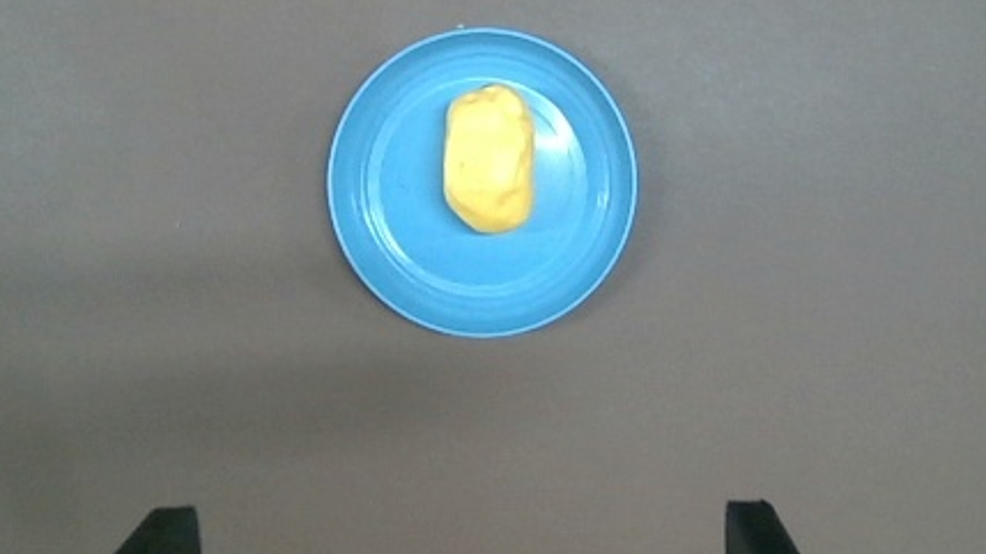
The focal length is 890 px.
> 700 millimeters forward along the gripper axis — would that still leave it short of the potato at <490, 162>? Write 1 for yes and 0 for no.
0
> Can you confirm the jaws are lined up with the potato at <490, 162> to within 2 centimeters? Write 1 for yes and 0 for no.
0
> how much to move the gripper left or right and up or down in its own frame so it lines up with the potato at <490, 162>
left 5 millimeters, up 35 millimeters
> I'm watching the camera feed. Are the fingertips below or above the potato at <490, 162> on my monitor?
below
